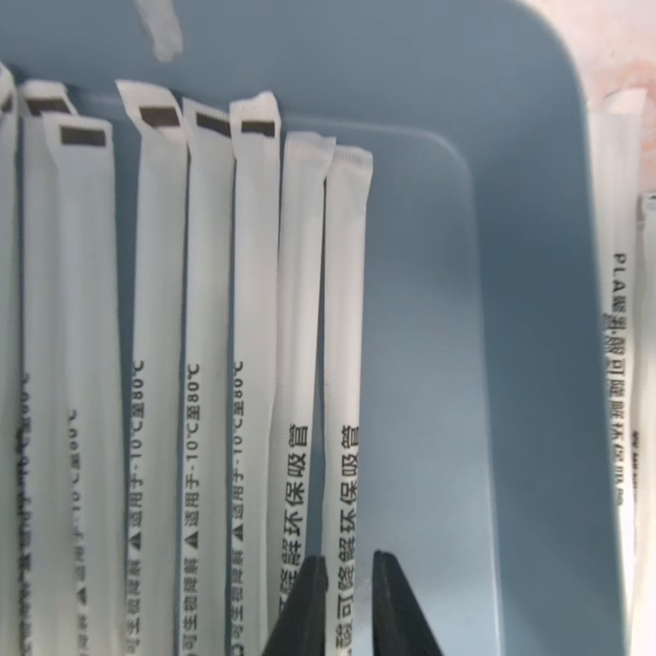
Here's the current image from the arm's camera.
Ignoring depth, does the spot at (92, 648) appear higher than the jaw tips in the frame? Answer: No.
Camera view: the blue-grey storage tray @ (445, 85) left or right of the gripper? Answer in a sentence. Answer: The blue-grey storage tray @ (445, 85) lies to the gripper's right.
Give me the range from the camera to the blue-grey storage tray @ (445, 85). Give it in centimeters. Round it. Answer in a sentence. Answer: The photo places the blue-grey storage tray @ (445, 85) at a depth of 11 cm.
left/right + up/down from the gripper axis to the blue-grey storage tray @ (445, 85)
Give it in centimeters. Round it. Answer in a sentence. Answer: The in-plane displacement from the gripper axis to the blue-grey storage tray @ (445, 85) amounts to 3 cm right and 10 cm up.
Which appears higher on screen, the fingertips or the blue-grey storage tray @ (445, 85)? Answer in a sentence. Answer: The blue-grey storage tray @ (445, 85) is higher in the image.
